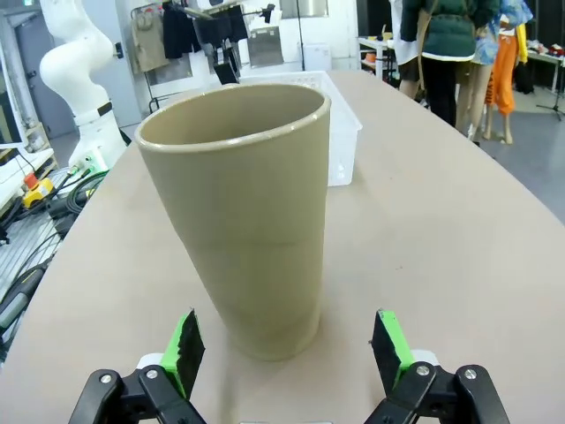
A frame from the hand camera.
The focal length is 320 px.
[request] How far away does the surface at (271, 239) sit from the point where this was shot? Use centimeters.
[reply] Depth: 13.4 cm.
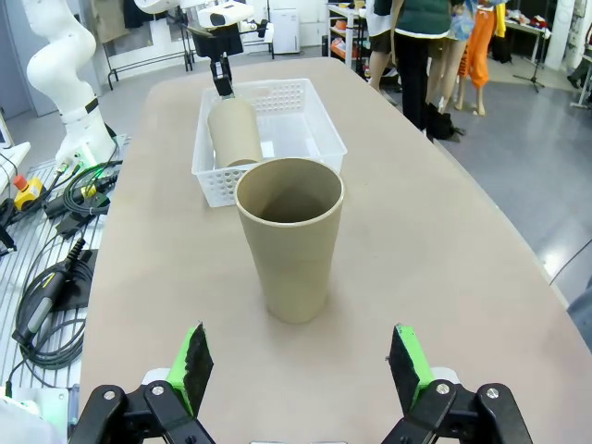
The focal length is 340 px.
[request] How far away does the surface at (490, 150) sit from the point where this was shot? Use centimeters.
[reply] Depth: 214.2 cm.
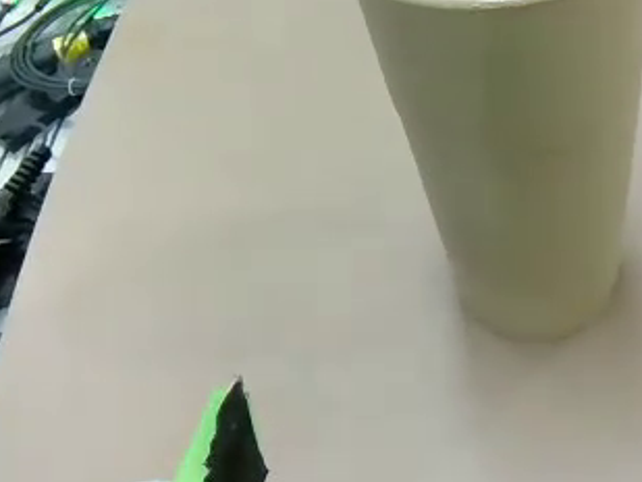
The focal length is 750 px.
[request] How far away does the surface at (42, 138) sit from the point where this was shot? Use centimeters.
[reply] Depth: 73.1 cm.
